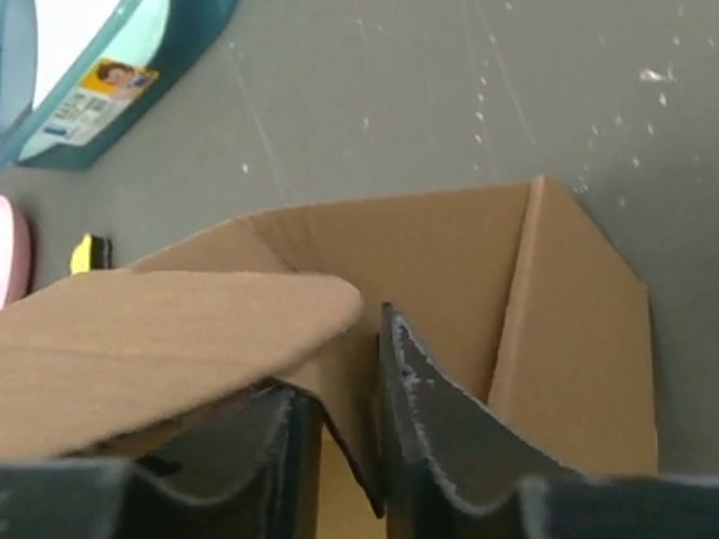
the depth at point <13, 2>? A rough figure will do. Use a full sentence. Relative to the camera, point <13, 2> sits at a depth of 28 inches.
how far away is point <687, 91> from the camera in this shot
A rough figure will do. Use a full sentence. Relative to the camera, point <687, 91> sits at a depth of 10 inches.
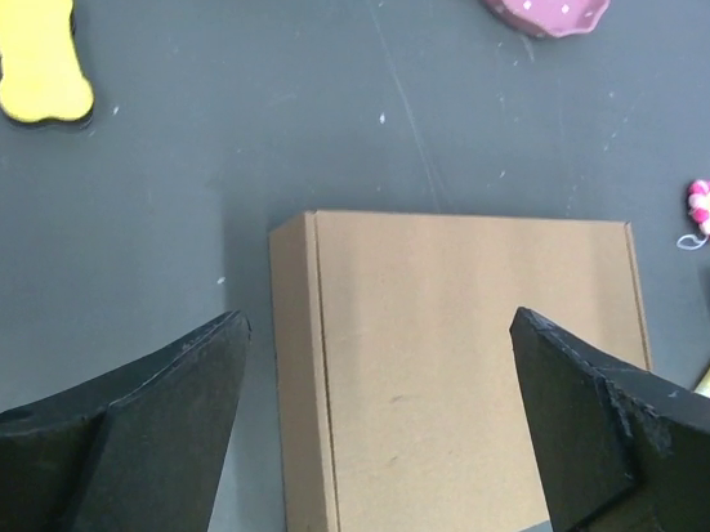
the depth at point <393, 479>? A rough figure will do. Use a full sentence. Relative to the camera, point <393, 479> sits at a depth of 10 inches.
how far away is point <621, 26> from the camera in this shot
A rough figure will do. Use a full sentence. Relative to the camera, point <621, 26> sits at a depth of 20 inches.
